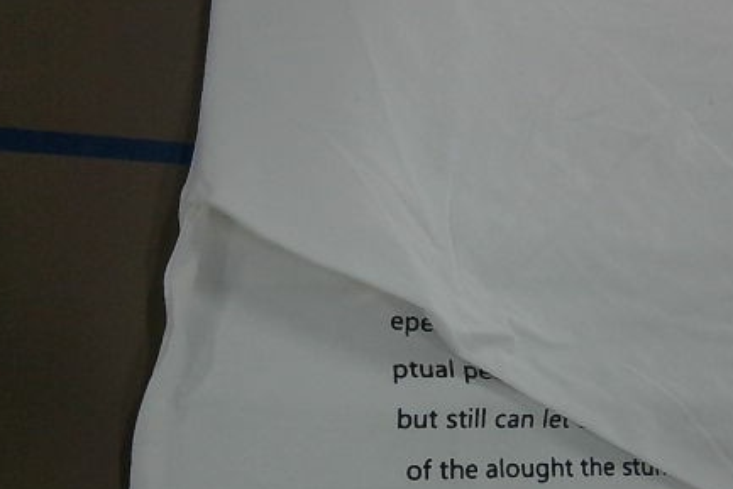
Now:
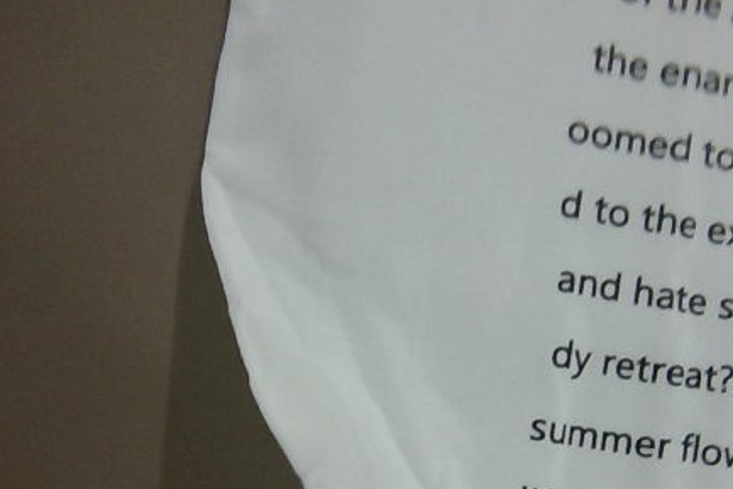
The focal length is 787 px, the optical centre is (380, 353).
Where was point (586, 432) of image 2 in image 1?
out of view
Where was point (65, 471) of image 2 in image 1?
out of view
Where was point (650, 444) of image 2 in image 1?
out of view
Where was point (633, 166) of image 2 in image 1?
out of view
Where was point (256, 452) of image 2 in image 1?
out of view
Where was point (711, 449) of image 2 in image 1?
out of view
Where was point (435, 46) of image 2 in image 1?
out of view
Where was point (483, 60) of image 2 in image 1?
out of view
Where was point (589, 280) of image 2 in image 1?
out of view
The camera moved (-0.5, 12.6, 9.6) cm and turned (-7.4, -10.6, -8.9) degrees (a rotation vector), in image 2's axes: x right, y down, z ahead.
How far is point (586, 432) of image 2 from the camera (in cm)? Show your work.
Match in image 1: out of view, so can't triangulate
Estimated depth ≈ 24.3 cm
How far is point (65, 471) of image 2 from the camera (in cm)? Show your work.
Match in image 1: out of view, so can't triangulate
Estimated depth ≈ 22.7 cm
